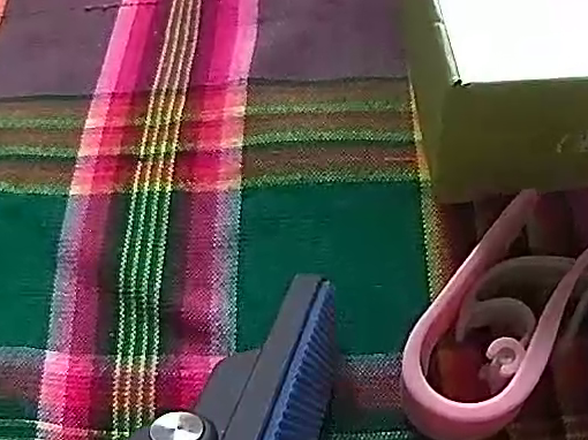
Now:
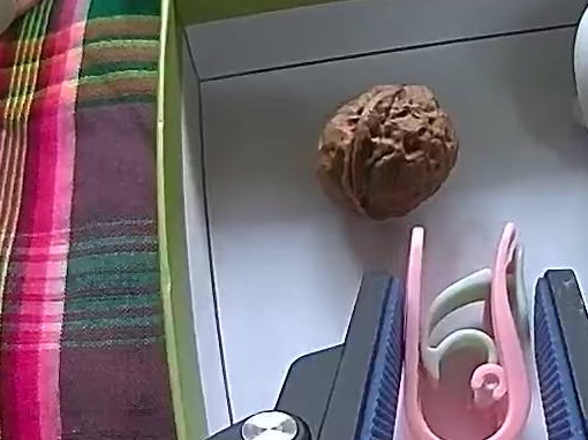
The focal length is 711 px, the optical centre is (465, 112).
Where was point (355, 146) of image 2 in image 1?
out of view
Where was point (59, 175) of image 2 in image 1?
out of view
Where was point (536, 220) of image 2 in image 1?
out of view
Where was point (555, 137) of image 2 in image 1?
out of view
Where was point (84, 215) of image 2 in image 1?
out of view
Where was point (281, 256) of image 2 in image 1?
out of view
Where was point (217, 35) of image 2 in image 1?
out of view
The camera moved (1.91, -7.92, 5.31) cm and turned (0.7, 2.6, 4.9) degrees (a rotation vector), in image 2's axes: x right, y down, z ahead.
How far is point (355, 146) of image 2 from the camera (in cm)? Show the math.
Match in image 1: out of view, so can't triangulate
Depth ≈ 13.5 cm
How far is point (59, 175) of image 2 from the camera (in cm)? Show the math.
Match in image 1: out of view, so can't triangulate
Depth ≈ 15.0 cm
